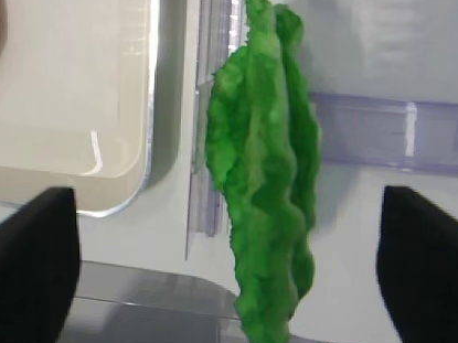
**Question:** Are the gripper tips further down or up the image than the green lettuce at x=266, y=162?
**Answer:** down

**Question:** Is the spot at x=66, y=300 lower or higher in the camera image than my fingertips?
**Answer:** lower

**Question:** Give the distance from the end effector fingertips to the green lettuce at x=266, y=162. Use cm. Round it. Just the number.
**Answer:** 2

